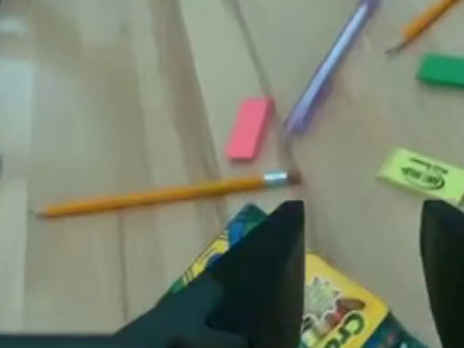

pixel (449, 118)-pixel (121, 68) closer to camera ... pixel (449, 118)
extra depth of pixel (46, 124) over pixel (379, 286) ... 173 millimetres
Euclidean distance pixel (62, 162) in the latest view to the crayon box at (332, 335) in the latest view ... 250 millimetres
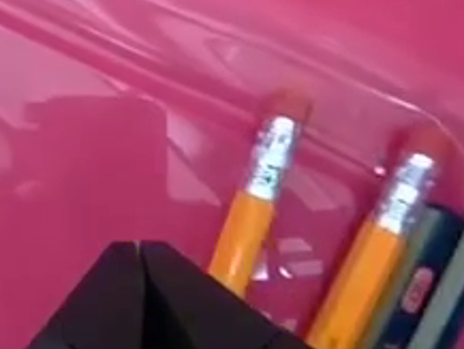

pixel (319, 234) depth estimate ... 132 millimetres
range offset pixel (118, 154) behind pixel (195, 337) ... 53 millimetres
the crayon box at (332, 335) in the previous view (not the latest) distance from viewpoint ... 241 millimetres
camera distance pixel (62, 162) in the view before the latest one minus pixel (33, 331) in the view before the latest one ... 68 millimetres
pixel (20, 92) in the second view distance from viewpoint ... 127 millimetres
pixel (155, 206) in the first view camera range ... 356 millimetres
